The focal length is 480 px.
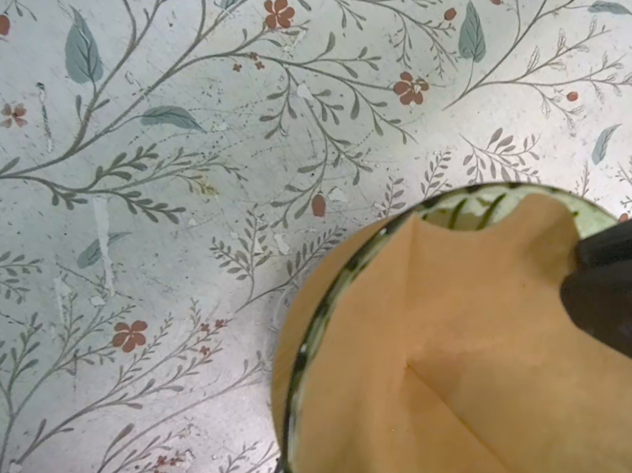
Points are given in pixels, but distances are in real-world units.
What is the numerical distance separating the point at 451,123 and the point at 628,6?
150 mm

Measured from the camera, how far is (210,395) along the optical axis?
0.24 m

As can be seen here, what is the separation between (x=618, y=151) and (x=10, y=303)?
0.33 meters

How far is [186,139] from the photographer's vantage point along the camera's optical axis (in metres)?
0.25

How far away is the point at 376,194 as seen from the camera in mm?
257

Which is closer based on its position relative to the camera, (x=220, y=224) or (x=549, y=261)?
(x=549, y=261)

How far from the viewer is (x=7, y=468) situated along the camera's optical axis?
235mm

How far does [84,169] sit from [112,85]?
3.9cm

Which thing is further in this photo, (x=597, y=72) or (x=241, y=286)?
(x=597, y=72)

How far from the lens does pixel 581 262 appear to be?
10.4 cm

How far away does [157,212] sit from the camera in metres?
0.25

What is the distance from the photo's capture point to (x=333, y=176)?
257 mm

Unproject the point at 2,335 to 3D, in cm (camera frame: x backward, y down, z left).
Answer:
(-24.0, 4.0, 12.8)

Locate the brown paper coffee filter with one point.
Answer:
(521, 422)

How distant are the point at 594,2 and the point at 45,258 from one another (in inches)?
12.88

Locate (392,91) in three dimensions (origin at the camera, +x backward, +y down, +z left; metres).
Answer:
(-0.264, -0.074, -0.044)

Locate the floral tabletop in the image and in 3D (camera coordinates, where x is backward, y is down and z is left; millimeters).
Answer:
(113,51), at (-255, -80, 89)

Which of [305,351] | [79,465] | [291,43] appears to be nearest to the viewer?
[305,351]

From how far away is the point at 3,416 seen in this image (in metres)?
0.24
